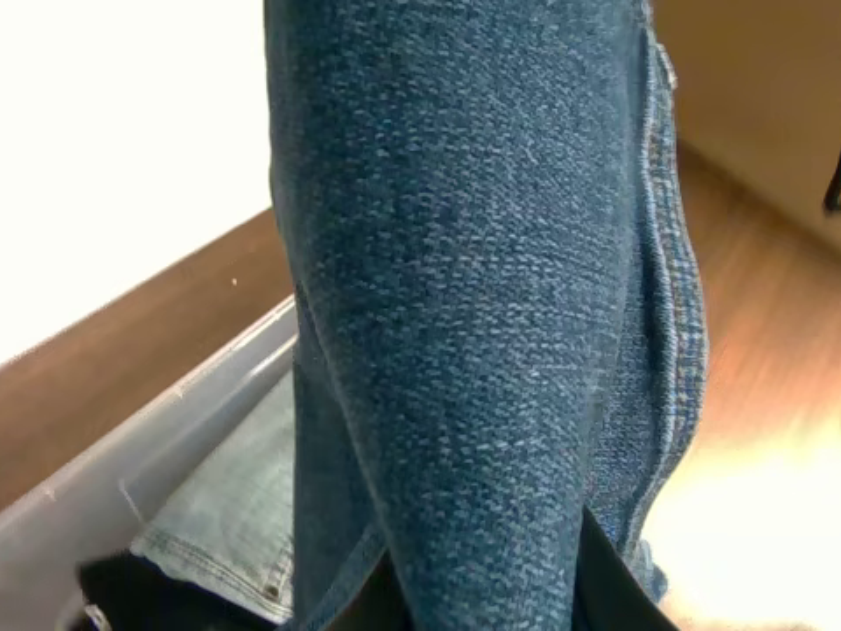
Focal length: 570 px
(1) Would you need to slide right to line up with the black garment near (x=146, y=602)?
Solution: nope
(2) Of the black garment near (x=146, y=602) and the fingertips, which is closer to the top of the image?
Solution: the fingertips
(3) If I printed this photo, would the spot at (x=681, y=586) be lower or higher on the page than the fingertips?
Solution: lower
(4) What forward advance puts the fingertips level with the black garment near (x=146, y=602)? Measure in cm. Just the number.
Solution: 15.8
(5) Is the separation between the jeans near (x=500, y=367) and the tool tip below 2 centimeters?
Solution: nope
